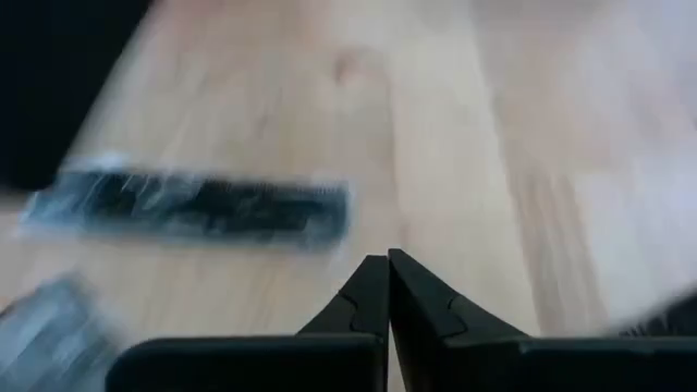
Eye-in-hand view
the wrapped black stick located at 186,207 length (centimetres):
12.6
the wrapped black stick located at 186,207 depth (centimetres):
13.8
